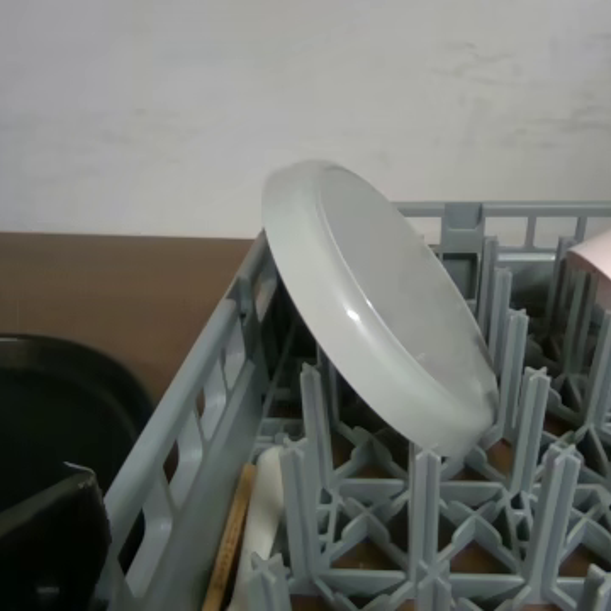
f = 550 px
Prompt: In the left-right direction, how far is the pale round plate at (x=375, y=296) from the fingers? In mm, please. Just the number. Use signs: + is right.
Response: +4

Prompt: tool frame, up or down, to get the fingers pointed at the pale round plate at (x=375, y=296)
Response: down

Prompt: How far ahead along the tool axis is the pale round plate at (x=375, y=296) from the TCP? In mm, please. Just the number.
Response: 157

